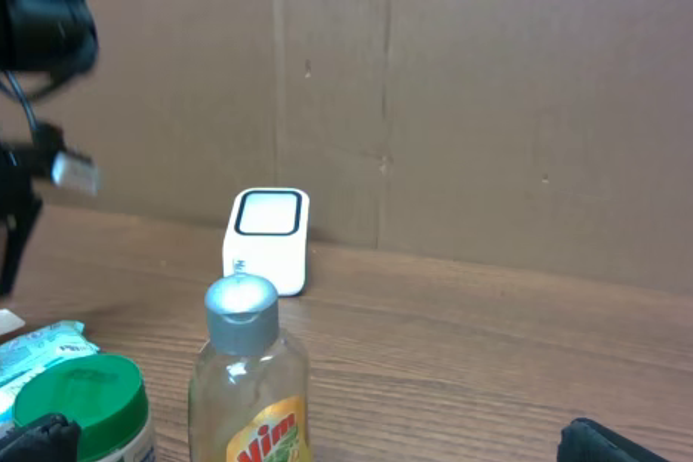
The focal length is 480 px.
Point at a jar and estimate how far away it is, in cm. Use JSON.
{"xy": [89, 390], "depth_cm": 26.2}
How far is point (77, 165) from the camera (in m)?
0.378
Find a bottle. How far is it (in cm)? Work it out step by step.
Position in the image: (250, 444)
Opposite edges: (189, 407), (306, 401)
Span in the image = sqrt((306 - 189)^2 + (407 - 401)^2) = 117 px
Physical span: about 5.3 cm
Depth = focal length * physical span / span in the image = 480 * 5.3 / 117 = 21.7 cm
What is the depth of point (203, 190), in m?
0.719
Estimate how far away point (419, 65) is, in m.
0.547
